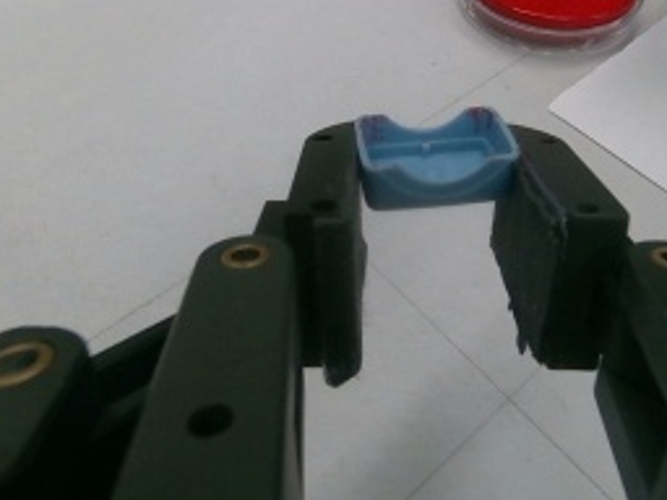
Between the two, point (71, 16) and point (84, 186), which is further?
point (71, 16)

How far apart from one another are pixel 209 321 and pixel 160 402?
0.012 metres

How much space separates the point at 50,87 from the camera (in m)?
0.238

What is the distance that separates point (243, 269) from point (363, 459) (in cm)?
9.4

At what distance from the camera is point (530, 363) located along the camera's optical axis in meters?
0.159

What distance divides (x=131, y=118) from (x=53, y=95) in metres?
0.037

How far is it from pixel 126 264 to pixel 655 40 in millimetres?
228

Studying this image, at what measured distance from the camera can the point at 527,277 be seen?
86 millimetres

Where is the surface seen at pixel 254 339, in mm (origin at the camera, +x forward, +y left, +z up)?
(63, 8, -10)

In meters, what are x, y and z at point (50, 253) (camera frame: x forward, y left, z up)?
(0.194, 0.091, -0.001)

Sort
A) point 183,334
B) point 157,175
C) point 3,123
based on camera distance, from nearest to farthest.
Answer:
1. point 183,334
2. point 157,175
3. point 3,123

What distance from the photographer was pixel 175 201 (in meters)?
0.201

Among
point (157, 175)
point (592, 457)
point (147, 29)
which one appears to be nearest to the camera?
point (592, 457)

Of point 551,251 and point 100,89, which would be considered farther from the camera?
point 100,89

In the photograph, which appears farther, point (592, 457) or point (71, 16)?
point (71, 16)

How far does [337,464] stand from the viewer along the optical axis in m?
0.150

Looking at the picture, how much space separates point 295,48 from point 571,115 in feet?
0.387

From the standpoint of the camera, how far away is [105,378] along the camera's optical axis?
0.072 metres

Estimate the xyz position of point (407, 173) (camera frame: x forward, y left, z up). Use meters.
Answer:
(0.083, -0.011, 0.011)

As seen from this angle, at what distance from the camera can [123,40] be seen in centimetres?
25.1

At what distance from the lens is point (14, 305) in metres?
0.184

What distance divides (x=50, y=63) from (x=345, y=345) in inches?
8.74

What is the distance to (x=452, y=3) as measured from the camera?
251mm
